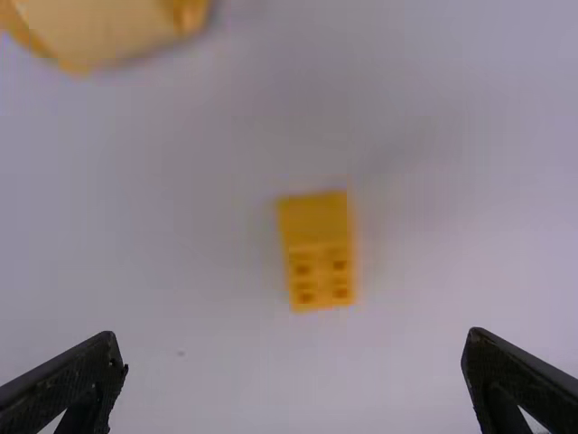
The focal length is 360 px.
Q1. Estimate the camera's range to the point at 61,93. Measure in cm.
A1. I'd estimate 12.9 cm.

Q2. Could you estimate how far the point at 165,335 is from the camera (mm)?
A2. The camera is 195 mm from the point at 165,335.

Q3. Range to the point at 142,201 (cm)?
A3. The camera is 15.3 cm from the point at 142,201.

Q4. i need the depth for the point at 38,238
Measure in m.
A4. That's 0.158 m.

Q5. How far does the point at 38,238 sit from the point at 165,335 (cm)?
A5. Estimated: 8.0 cm.

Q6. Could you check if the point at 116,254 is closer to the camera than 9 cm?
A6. no

